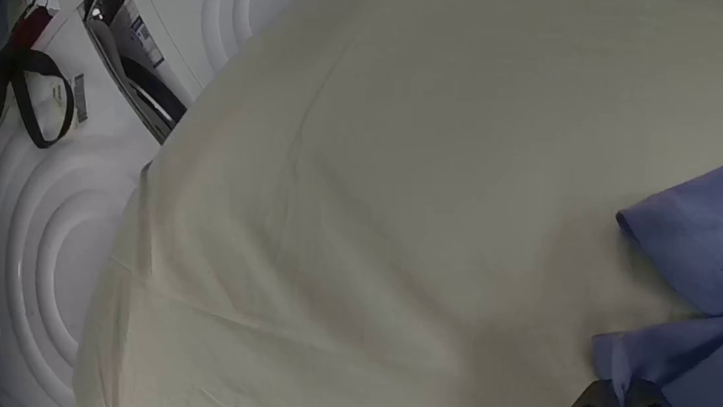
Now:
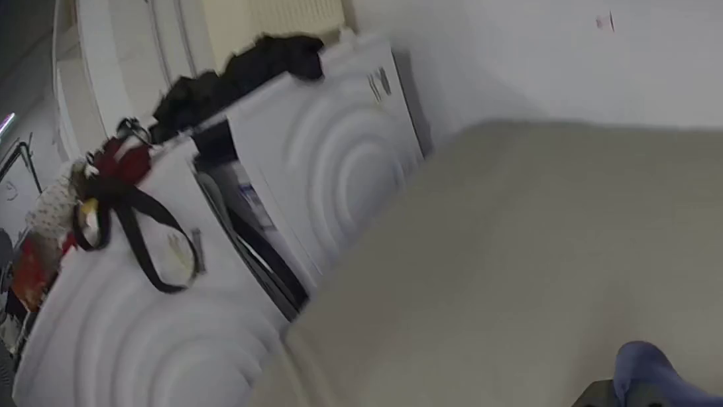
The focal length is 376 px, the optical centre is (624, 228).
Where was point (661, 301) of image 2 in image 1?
[584, 13]
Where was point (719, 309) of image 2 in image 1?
[682, 22]
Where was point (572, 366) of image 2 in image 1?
[411, 98]
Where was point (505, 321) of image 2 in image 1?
[349, 67]
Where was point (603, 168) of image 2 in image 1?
out of view
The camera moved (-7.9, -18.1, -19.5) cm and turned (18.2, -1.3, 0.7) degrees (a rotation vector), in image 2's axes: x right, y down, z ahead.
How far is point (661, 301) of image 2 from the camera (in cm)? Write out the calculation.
Same point in image 1: (584, 13)
Lens distortion: too large to triangulate
Estimated depth: about 51.1 cm
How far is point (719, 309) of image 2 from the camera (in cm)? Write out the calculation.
Same point in image 1: (682, 22)
Lens distortion: too large to triangulate
Estimated depth: about 49.4 cm
